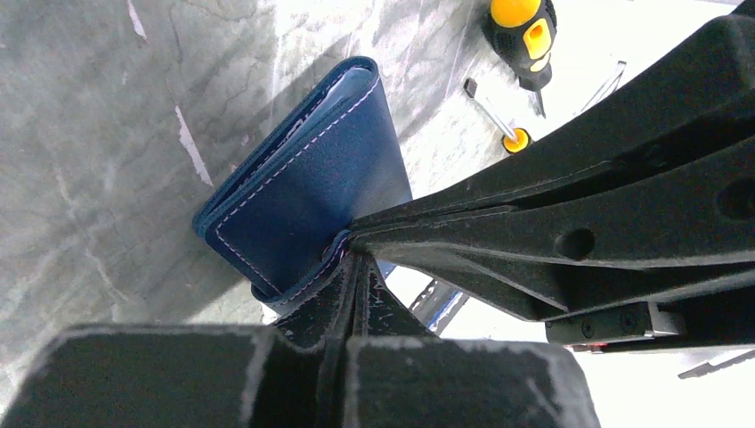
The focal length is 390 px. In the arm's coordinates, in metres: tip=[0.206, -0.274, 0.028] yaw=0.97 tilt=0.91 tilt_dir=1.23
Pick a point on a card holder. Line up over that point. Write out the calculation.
Card holder: at (320, 177)
Where the gripper would land: (318, 235)
Offset right in the image ≈ -0.010 m
Offset up in the image ≈ 0.041 m
Image right, in the arm's axes = (cos(yaw), sin(yaw)) = (cos(0.97), sin(0.97)) = (0.565, 0.825)
Image up, in the arm's axes = (-sin(yaw), cos(yaw)) = (-0.825, 0.565)
Move = offset right · image right + offset up · image up = -0.010 · (0.565, 0.825) + 0.041 · (-0.825, 0.565) = (-0.039, 0.015) m
New position = tip + move = (0.206, -0.274) + (-0.039, 0.015) = (0.167, -0.259) m
Distance to move = √((-0.039)² + 0.015²) = 0.042 m
Lined up before the move (within 0.02 m)? 0.042 ≥ 0.02, so no
